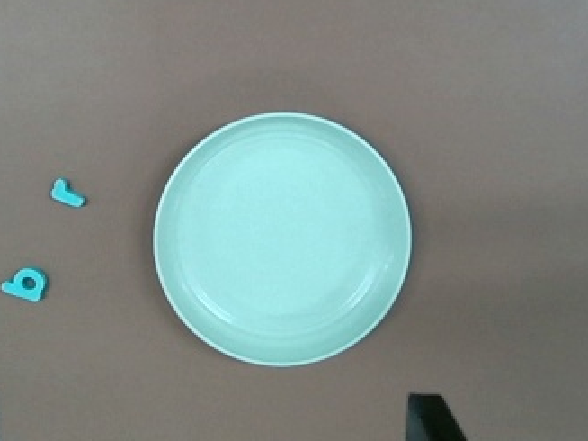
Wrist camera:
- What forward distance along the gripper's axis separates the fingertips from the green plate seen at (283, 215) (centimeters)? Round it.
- 39 cm
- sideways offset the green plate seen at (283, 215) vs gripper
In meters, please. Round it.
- 0.04 m to the right
